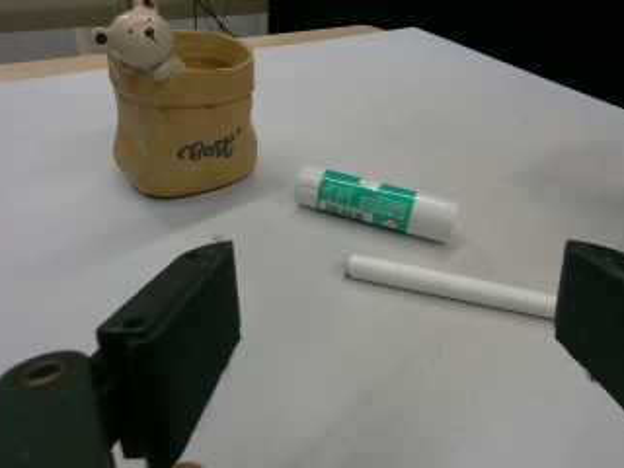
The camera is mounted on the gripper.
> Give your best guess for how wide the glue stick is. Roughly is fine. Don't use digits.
two centimetres
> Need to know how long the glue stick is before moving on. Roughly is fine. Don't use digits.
ten centimetres
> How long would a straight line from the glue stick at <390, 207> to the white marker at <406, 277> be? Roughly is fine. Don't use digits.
five centimetres
